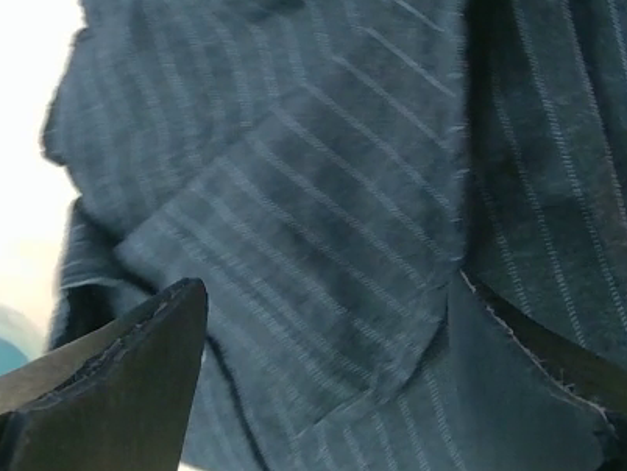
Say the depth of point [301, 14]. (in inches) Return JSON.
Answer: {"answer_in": 7.6}
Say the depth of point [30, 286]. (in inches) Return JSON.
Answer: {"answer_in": 20.9}
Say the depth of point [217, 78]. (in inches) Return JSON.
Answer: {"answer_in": 8.4}
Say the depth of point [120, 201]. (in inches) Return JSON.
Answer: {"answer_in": 9.0}
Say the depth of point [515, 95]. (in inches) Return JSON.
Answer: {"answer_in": 6.3}
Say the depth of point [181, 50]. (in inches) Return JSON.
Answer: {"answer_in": 8.5}
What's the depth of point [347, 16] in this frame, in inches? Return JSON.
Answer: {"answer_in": 7.2}
